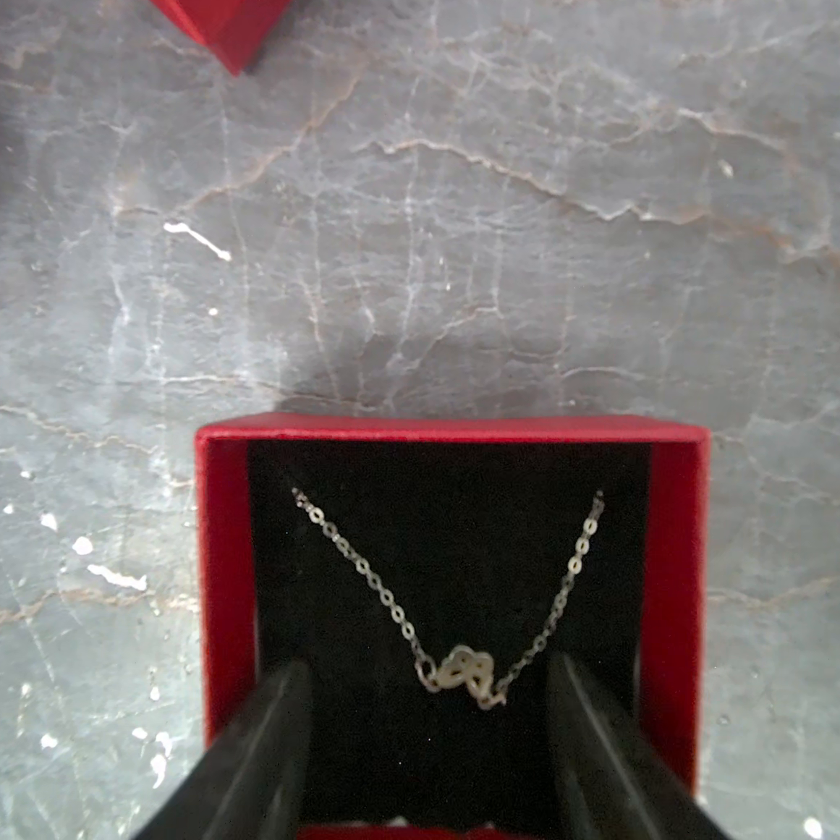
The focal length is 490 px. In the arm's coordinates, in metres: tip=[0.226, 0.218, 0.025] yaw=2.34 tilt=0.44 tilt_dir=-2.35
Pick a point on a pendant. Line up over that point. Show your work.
Pendant: pixel (461, 670)
Going straight down, the gripper lands at: (431, 645)
Gap right in the image ≈ 0.006 m
Gap up in the image ≈ -0.005 m
Image right, in the arm's axes = (cos(yaw), sin(yaw)) = (cos(2.34), sin(2.34)) = (-0.696, 0.718)
Image up, in the arm's axes = (-sin(yaw), cos(yaw)) = (-0.718, -0.696)
Move = gap right * image right + gap up * image up = 0.006 * (-0.696, 0.718) + (-0.005) * (-0.718, -0.696) = (-0.001, 0.008) m
Goal = tip + move = (0.226, 0.218) + (-0.001, 0.008) = (0.225, 0.226) m
Distance to move = sqrt((-0.001)^2 + 0.008^2) = 0.008 m
Lined up to begin with (within 0.02 m)? 0.008 < 0.02, so yes
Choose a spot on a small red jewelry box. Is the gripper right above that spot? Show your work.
Small red jewelry box: pixel (228, 574)
Going straight down, the gripper lands at: (431, 645)
Gap right in the image ≈ -0.041 m
Gap up in the image ≈ 0.018 m
Image right, in the arm's axes = (cos(yaw), sin(yaw)) = (cos(2.34), sin(2.34)) = (-0.696, 0.718)
Image up, in the arm's axes = (-sin(yaw), cos(yaw)) = (-0.718, -0.696)
Move = gap right * image right + gap up * image up = -0.041 * (-0.696, 0.718) + 0.018 * (-0.718, -0.696) = (0.016, -0.042) m
Goal = tip + move = (0.226, 0.218) + (0.016, -0.042) = (0.242, 0.176) m
Distance to move = sqrt(0.016^2 + (-0.042)^2) = 0.045 m
Lined up (within 0.02 m)? 0.045 >= 0.02, so no
